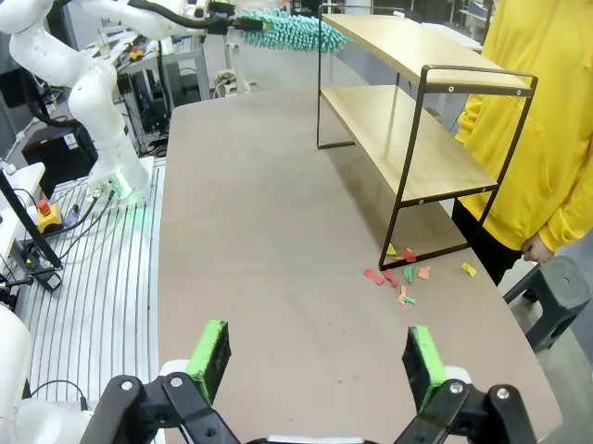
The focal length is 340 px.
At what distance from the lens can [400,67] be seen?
371 mm

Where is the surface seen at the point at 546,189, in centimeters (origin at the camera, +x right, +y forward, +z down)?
(53.5, 57.0, -8.8)

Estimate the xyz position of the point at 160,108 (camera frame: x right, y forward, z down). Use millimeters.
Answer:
(-1014, 2254, -912)

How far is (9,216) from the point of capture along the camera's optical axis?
0.757m

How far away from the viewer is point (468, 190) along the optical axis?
1.562 feet

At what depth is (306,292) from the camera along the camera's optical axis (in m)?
0.548

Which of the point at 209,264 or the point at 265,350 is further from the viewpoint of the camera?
the point at 209,264

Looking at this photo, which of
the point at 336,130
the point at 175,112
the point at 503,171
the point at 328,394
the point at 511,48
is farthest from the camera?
the point at 175,112

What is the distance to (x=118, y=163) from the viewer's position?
873 mm

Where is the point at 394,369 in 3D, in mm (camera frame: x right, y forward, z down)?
(145, 449, 206)

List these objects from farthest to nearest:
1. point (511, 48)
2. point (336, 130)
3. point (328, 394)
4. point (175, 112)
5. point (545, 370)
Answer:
point (545, 370)
point (175, 112)
point (336, 130)
point (511, 48)
point (328, 394)

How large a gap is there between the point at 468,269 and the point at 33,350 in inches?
38.37

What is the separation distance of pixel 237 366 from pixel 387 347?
0.227 metres

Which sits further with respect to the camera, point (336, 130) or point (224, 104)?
point (224, 104)

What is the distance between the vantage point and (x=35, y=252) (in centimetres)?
78.2

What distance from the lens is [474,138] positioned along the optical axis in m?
0.730

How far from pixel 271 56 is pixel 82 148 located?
2.505m

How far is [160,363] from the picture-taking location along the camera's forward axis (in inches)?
18.16

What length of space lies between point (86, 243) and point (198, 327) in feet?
1.809

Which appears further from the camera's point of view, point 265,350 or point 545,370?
point 545,370

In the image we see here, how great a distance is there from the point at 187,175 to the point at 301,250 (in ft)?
1.194

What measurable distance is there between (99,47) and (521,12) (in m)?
2.740

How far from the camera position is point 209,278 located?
0.571 m
